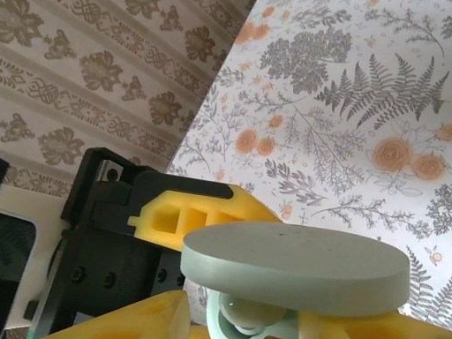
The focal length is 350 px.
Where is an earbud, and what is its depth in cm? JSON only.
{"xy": [251, 317], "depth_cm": 10.0}
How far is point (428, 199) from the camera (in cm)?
34.2
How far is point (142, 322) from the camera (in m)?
0.072
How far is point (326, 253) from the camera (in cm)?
8.1
